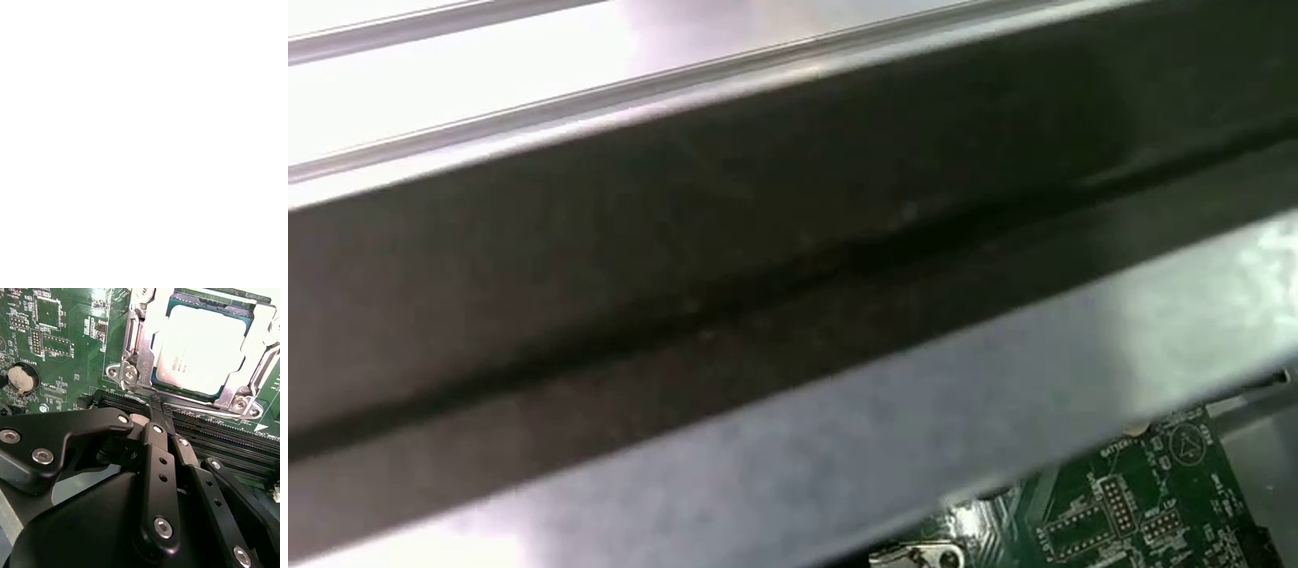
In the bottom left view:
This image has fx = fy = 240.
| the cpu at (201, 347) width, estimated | 4 cm |
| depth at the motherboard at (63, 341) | 15 cm |
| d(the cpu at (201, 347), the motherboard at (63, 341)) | 9 cm |
